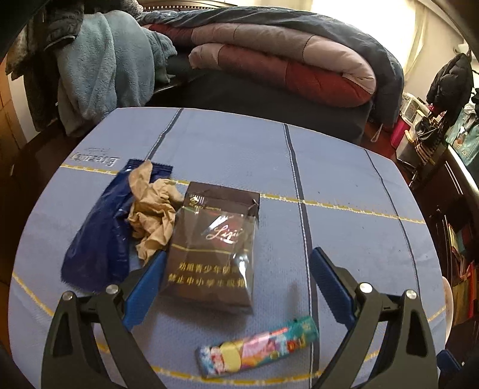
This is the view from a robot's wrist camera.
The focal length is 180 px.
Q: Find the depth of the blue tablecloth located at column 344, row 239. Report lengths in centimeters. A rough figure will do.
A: 15 cm
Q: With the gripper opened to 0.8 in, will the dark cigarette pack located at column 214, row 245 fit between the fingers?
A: no
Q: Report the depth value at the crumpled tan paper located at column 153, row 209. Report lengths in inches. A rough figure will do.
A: 4 in
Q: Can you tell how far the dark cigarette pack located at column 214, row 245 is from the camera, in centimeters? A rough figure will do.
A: 10 cm
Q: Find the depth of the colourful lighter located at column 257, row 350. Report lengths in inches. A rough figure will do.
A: 3 in
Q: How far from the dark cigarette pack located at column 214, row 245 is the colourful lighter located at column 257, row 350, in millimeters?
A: 72 mm
